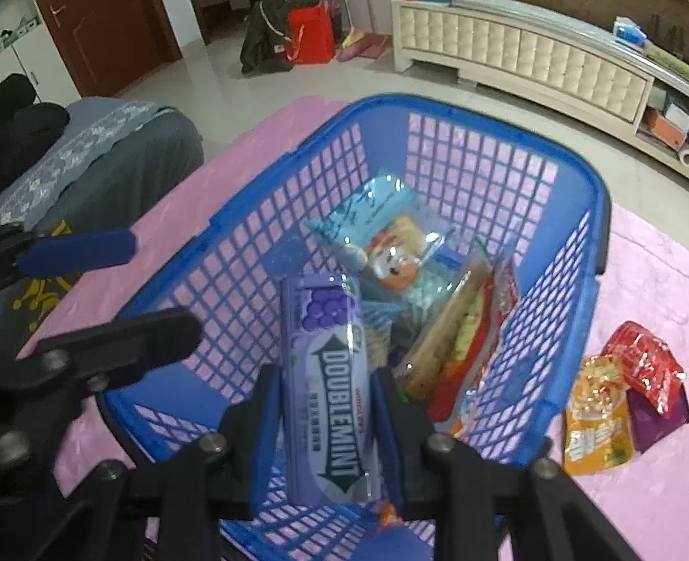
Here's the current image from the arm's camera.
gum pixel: column 326, row 383
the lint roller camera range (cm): Not in this picture.
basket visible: Yes.
